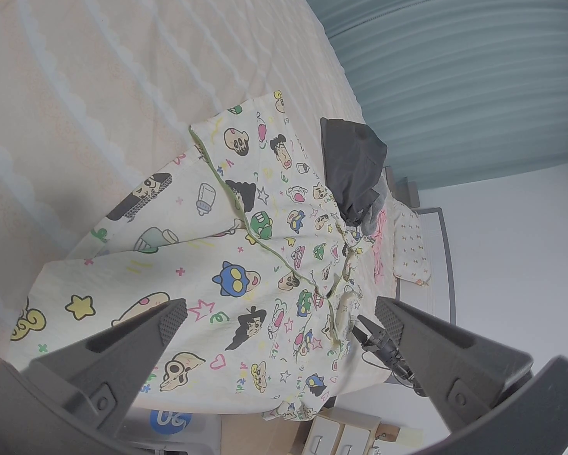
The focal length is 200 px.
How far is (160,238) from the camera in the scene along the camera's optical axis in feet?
0.562

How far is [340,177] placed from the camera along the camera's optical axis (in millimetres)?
486

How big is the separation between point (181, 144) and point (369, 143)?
1.642ft

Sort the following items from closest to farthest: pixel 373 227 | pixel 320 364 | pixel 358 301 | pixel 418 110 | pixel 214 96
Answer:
pixel 214 96
pixel 320 364
pixel 358 301
pixel 373 227
pixel 418 110

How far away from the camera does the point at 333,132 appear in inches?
19.54

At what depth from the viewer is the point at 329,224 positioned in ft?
1.540

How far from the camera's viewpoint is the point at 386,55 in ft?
3.230

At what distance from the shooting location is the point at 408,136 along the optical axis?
147.4 centimetres

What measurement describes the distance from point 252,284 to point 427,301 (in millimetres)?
1605

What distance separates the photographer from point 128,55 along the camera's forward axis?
130 mm

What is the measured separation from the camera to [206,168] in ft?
0.713

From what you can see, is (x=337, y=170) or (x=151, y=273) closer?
(x=151, y=273)

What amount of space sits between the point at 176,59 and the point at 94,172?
17.3 cm

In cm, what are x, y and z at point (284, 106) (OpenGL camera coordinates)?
(0.3, 25.0, -37.2)

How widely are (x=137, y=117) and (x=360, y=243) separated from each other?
605mm

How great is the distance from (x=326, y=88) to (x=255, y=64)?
1.352 feet

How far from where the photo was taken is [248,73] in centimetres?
28.5

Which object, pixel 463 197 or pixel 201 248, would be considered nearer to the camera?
pixel 201 248

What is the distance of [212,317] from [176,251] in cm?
8.0

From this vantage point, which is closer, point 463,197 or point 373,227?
point 373,227

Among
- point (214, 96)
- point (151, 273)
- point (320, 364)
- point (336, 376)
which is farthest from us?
point (336, 376)

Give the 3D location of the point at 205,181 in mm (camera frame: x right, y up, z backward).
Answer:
(-89, 51, -215)

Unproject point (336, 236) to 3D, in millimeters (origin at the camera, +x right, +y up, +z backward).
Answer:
(133, -24, -500)
